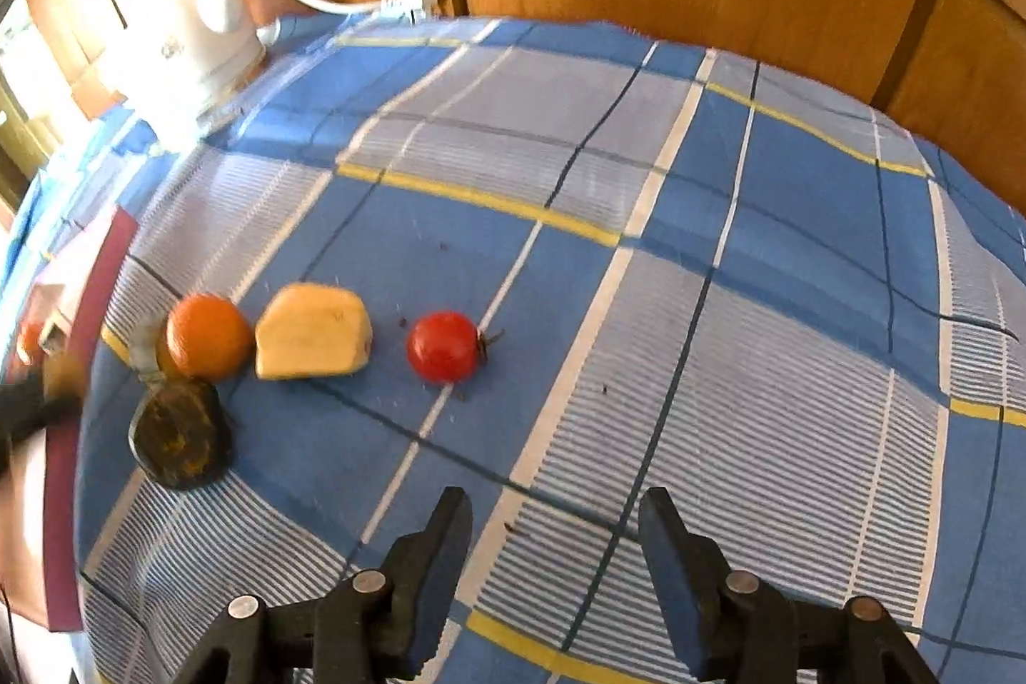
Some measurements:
- Is the yellow wedge at (313, 332) less or more of a hazard to an arm working on the left side of the view than to one on the right? Answer in JSON.
- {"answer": "more"}
- Switching this landscape shot to portrait by rotating it 90 degrees to the left, is the tomato at (444, 345) below or above the dark round fruit at (180, 432)? Answer in JSON.
- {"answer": "above"}
- Someone meant to say 'the left one' of the dark round fruit at (180, 432) and the tomato at (444, 345), as the camera sees them, but said 'the right one' by mistake. Which did they intend, the tomato at (444, 345) or the dark round fruit at (180, 432)? Answer in JSON.
- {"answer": "the dark round fruit"}
